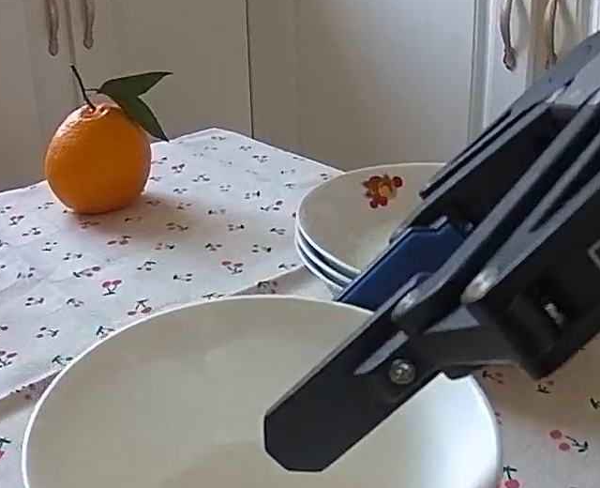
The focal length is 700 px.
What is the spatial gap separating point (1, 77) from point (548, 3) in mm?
847

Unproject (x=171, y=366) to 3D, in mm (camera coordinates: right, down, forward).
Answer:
(-37, 34, 193)

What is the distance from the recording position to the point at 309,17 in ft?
4.044

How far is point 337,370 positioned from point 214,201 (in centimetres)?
39.8

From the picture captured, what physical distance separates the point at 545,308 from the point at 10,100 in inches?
45.23

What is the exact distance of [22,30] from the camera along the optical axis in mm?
1068

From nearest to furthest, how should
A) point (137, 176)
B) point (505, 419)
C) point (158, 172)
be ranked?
1. point (505, 419)
2. point (137, 176)
3. point (158, 172)

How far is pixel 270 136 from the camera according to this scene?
4.710 feet

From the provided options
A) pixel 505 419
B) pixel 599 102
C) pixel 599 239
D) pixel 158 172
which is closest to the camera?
pixel 599 239

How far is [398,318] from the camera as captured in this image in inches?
5.13

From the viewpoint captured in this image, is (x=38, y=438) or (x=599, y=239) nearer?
(x=599, y=239)

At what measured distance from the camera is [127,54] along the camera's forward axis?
1.215 meters

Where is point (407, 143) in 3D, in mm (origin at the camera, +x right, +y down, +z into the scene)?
(178, -171, 1153)

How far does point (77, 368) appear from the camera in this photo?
0.571ft

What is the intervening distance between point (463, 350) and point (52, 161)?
17.16 inches

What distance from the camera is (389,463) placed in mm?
179

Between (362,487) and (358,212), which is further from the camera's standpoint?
(358,212)

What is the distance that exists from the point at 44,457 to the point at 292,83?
1238mm

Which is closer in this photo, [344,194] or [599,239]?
[599,239]

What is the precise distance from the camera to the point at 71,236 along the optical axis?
47.7 cm

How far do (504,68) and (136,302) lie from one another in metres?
0.742

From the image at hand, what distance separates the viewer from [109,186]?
1.632ft

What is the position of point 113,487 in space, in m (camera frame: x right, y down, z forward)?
(-0.047, 0.061, 0.165)
